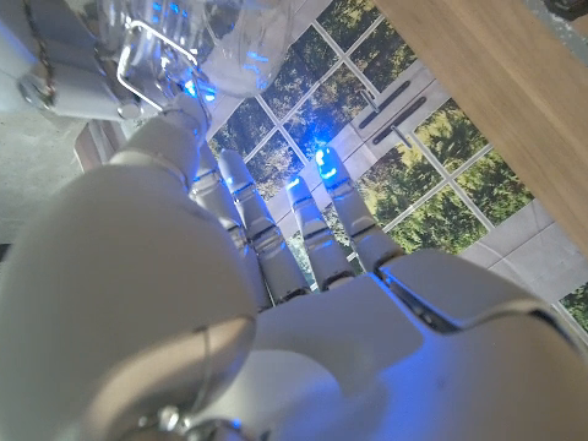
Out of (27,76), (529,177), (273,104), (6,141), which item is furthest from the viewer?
(6,141)

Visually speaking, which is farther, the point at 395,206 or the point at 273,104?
the point at 273,104

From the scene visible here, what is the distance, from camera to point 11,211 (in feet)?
3.416

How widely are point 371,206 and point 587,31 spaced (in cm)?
36.5

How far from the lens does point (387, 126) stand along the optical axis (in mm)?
578

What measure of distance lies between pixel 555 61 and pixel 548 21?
43mm

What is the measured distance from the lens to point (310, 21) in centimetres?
64.1

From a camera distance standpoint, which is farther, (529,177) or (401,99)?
(401,99)

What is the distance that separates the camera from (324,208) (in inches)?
24.18

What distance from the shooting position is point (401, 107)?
57.0 centimetres

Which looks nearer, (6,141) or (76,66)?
(76,66)

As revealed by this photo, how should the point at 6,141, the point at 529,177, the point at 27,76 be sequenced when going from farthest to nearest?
the point at 6,141 > the point at 529,177 > the point at 27,76

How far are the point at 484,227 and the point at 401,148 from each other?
0.207 m

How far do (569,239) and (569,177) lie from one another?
156 millimetres

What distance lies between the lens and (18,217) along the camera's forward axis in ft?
3.553

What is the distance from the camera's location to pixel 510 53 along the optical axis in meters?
0.352

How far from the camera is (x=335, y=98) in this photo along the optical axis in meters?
0.616

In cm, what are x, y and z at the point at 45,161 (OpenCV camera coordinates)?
(-88.3, -19.4, 96.2)

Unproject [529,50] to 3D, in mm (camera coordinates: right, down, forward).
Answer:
(271, -179, 324)

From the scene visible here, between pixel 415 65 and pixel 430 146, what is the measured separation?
0.510ft

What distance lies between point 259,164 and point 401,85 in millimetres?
347

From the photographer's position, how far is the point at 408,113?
0.566 m

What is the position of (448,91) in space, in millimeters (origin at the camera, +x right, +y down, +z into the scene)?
(296, -227, 535)
